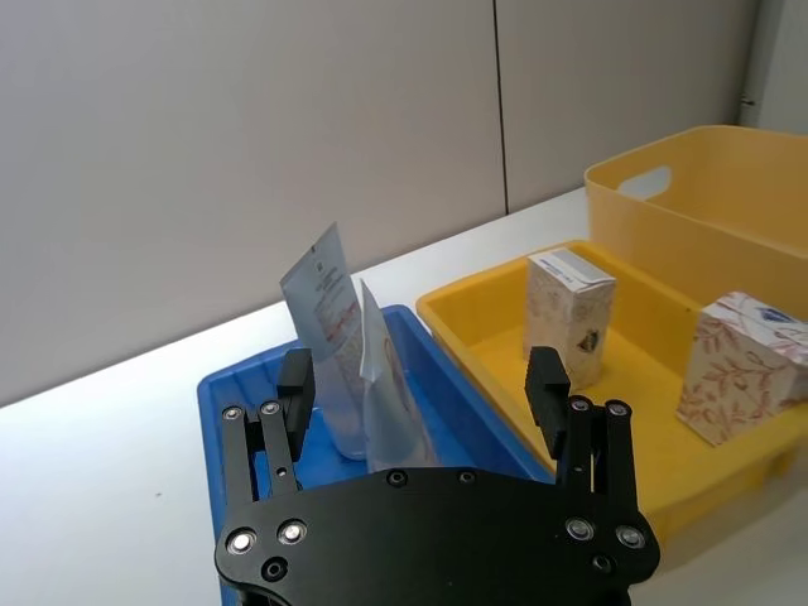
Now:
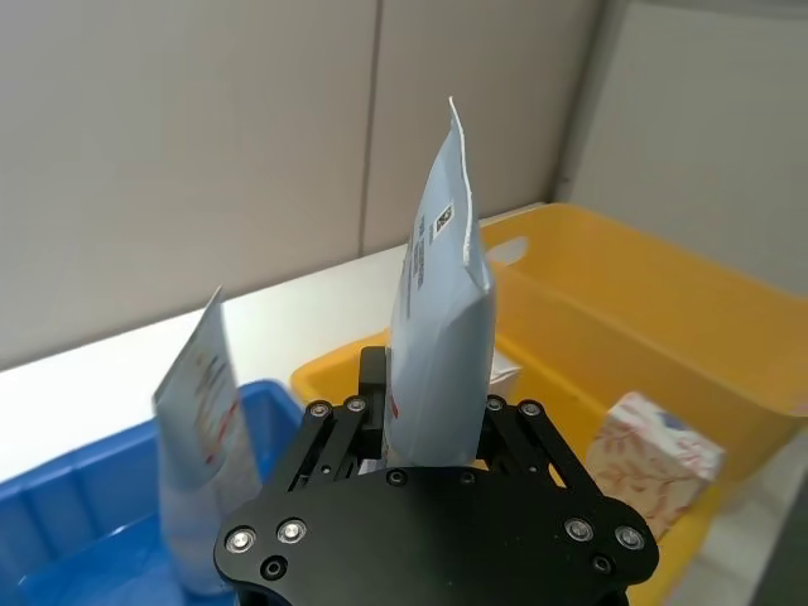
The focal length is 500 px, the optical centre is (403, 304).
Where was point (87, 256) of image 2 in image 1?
[276, 228]
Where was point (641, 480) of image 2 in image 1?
[742, 376]
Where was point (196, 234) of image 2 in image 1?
[353, 204]
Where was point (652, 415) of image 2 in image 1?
[750, 310]
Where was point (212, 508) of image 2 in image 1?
[340, 379]
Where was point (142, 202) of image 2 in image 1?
[308, 182]
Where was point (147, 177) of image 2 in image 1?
[310, 162]
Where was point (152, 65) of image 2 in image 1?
[302, 74]
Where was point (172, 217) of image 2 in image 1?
[332, 192]
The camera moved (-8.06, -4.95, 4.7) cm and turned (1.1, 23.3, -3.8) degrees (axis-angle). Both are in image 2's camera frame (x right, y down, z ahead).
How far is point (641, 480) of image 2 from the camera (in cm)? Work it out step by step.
Same point in image 1: (742, 376)
Lens distortion: small
Without the rotation = (742, 376) rotated by (-1.1, -23.3, 3.8) degrees = (495, 387)
Shift in x = 495 - 641 = -146 px
Pixels from centre = 495 - 403 = 92 px
Depth = (focal length · move right - pixels from centre · move ahead) / shift = (500 · (-8.06) - 92 · 4.7) / (-146) = (-4030 - 432.4) / (-146) = -4462.4 / (-146) = 30.6 cm
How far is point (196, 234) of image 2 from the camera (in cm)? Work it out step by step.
Same point in image 1: (353, 204)
Lens distortion: small
Without the rotation = (353, 204) rotated by (-1.1, -23.3, 3.8) degrees = (135, 190)
Shift in x = 135 - 196 = -61 px
Pixels from centre = 135 - 403 = -268 px
Depth = (focal length · move right - pixels from centre · move ahead) / shift = (500 · (-8.06) - (-268) · 4.7) / (-61) = (-4030 - (-1259.6)) / (-61) = -2770.4 / (-61) = 45.4 cm
